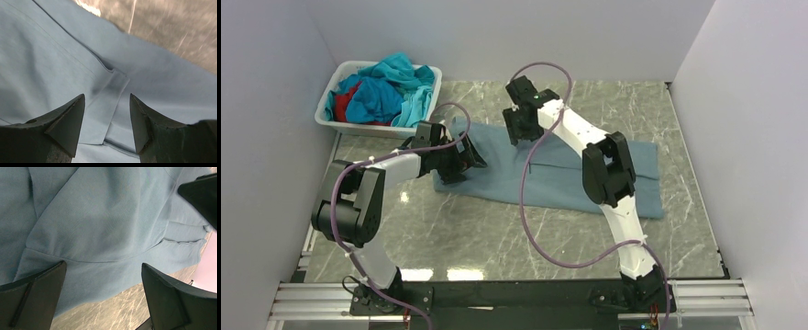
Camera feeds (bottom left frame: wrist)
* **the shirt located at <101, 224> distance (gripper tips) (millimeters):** 50
